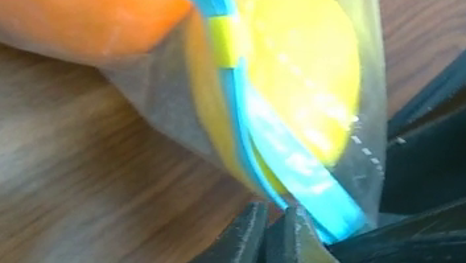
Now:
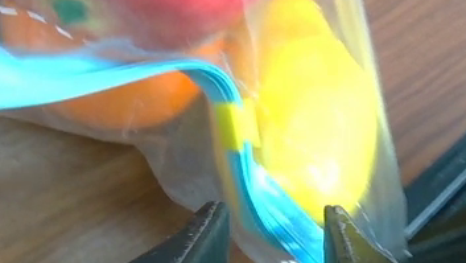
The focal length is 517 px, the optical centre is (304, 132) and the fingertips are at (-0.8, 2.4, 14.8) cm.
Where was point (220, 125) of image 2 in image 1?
[211, 41]
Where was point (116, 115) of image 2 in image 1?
[98, 31]
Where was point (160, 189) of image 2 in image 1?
[140, 119]
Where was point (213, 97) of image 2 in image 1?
[204, 9]
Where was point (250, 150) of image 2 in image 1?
[245, 66]
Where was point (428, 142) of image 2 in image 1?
[397, 87]
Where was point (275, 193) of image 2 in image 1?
[271, 119]
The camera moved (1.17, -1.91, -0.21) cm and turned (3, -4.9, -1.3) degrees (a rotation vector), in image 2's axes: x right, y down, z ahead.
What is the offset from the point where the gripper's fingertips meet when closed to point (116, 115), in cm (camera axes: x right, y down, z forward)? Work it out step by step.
Match in image 1: (98, 31)
Lens distortion: small
Without the rotation = (98, 31) rotated by (-3, 4.9, 1.3) degrees = (151, 57)
Shift in y = 57 − 115 = -58 px
Pixels from centre = 57 − 132 = -75 px
Depth = (focal length × move down − pixels from centre × move ahead) ÷ shift = (517 × (-1.91) − (-75) × (-0.21)) ÷ (-58) = (-987.47 − 15.75) ÷ (-58) = -1003.22 ÷ (-58) = 17.3 cm
Right of the camera = (x − centre x) × depth ÷ focal length = (116 − 304) × 17.3 ÷ 517 = -6.3 cm
Down from the camera = (y − centre y) × depth ÷ focal length = (115 − 132) × 17.3 ÷ 517 = -0.6 cm
From the fingertips = (right, down, depth) − fingertips = (-6.3, -0.6, 17.3) − (-0.8, 2.4, 14.8) = (-5.5, -3.0, 2.5) cm
Between the fingers? no
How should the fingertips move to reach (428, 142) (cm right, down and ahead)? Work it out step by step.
Match in image 1: (397, 87)
Lens distortion: small
Without the rotation = (397, 87) rotated by (-3, 4.9, 1.3) degrees = (444, 116)
Shift in y = 116 − 142 = -26 px
Pixels from centre = 116 − 132 = -16 px
Depth = (focal length × move down − pixels from centre × move ahead) ÷ shift = (517 × (-1.91) − (-16) × (-0.21)) ÷ (-26) = (-987.47 − 3.36) ÷ (-26) = -990.83 ÷ (-26) = 38.1 cm
Right of the camera = (x − centre x) × depth ÷ focal length = (428 − 304) × 38.1 ÷ 517 = 9.1 cm
Down from the camera = (y − centre y) × depth ÷ focal length = (142 − 132) × 38.1 ÷ 517 = 0.7 cm
From the fingertips = (right, down, depth) − fingertips = (9.1, 0.7, 38.1) − (-0.8, 2.4, 14.8) = (9.9, -1.7, 23.3) cm
Between the fingers? no
